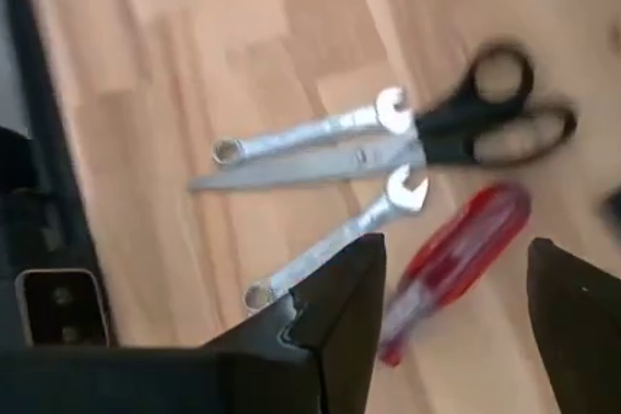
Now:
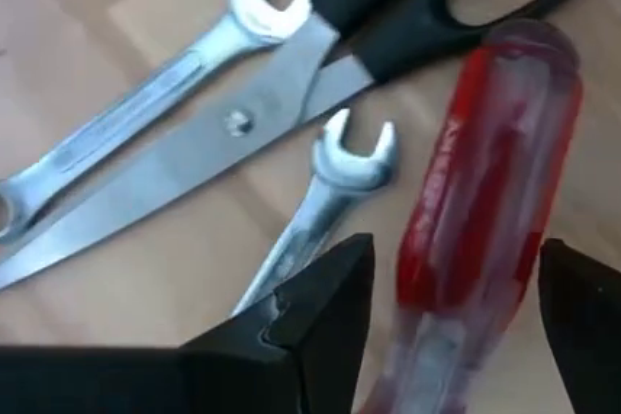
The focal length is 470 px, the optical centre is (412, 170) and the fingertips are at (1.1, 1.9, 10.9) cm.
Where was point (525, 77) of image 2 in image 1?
[505, 201]
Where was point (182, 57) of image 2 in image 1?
[344, 117]
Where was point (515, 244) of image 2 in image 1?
[470, 268]
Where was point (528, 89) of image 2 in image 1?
[505, 204]
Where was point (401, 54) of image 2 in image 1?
[444, 156]
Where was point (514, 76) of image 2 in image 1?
[500, 199]
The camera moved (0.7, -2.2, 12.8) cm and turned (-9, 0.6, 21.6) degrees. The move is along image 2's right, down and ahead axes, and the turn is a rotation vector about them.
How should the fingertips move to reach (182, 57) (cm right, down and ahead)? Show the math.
In image 1: (344, 117)
Lens distortion: small
Corrected for the turn = (344, 117) rotated by (9, -0.6, -21.6) degrees = (308, 73)
Disparity in x = 308 - 182 = 126 px
Pixels from centre = 308 - 412 = -104 px
Depth = (focal length * move right - pixels from centre * move ahead) / disparity = (470 * 0.7 - (-104) * 12.8) / 126 = (329 - (-1331.2)) / 126 = 1660.2 / 126 = 13.2 cm
Right of the camera = (x - centre x) * depth / focal length = (182 - 412) * 13.2 / 470 = -6.5 cm
Down from the camera = (y - centre y) * depth / focal length = (57 - 170) * 13.2 / 470 = -3.2 cm
From the fingertips = (right, down, depth) - fingertips = (-6.5, -3.2, 13.2) - (1.1, 1.9, 10.9) = (-7.6, -5.1, 2.3) cm
Between the fingers? no
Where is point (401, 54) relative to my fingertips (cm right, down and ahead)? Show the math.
In image 1: (444, 156)
Lens distortion: small, but the shift is too small to rely on once the turn is undone
Estimated depth: about 12.1 cm
Right of the camera = (x - centre x) * depth / focal length = (401 - 412) * 12.1 / 470 = -0.3 cm
Down from the camera = (y - centre y) * depth / focal length = (54 - 170) * 12.1 / 470 = -3.0 cm
From the fingertips = (right, down, depth) - fingertips = (-0.3, -3.0, 12.1) - (1.1, 1.9, 10.9) = (-1.4, -4.9, 1.2) cm
Between the fingers? no
